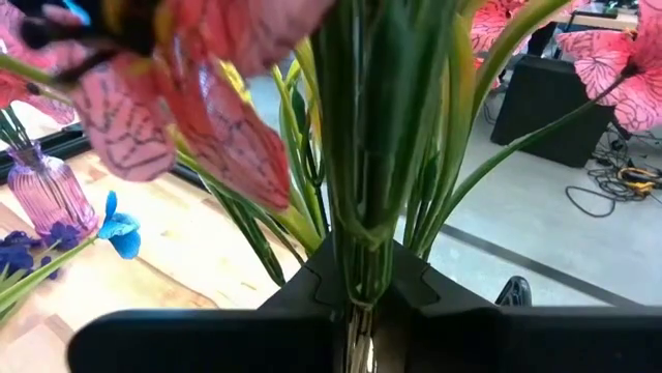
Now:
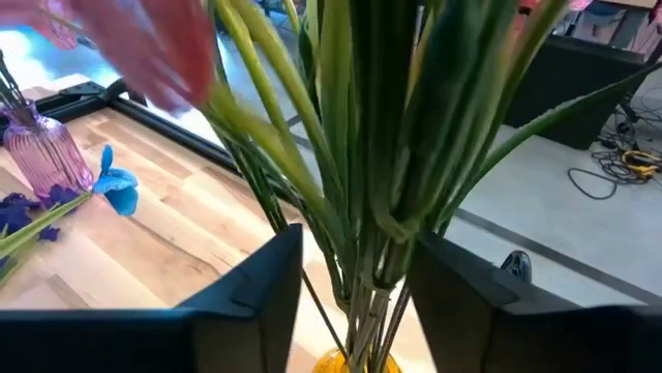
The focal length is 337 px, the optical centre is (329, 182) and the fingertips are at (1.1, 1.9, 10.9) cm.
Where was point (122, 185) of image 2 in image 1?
[126, 230]
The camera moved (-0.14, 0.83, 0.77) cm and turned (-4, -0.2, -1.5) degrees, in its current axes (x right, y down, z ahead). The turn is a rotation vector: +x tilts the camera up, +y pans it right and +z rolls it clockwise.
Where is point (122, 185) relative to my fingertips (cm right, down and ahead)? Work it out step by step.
Match in image 1: (126, 230)
Lens distortion: small
With the camera's turn undone = (126, 230) rotated by (4, 0.2, 1.5) degrees = (128, 201)
Shift in y = 201 - 185 = 16 px
Pixels from centre = 201 - 182 = 19 px
Depth = (focal length * move down - pixels from centre * move ahead) / shift = (337 * 0.83 - 19 * 0.77) / 16 = (279.71 - 14.63) / 16 = 265.08 / 16 = 16.6 cm
Right of the camera = (x - centre x) * depth / focal length = (122 - 329) * 16.6 / 337 = -10.2 cm
Down from the camera = (y - centre y) * depth / focal length = (185 - 182) * 16.6 / 337 = 0.1 cm
Offset = (right, down, depth) - fingertips = (-10.2, 0.1, 16.6) - (1.1, 1.9, 10.9) = (-11.3, -1.8, 5.7) cm
Between the fingers? no
